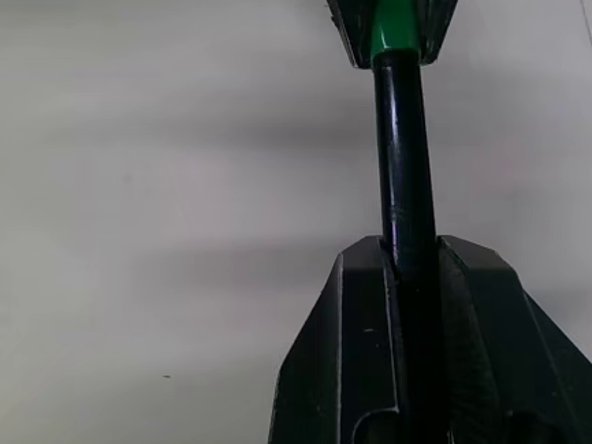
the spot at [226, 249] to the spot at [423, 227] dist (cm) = 9.8
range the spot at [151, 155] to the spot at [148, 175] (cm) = 0.7
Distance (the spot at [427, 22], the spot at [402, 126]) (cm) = 2.1
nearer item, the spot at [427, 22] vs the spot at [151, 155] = spot at [427, 22]
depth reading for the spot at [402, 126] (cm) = 9.7
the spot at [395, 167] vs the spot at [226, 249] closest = spot at [395, 167]
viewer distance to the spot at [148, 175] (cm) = 18.0
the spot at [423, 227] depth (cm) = 9.2
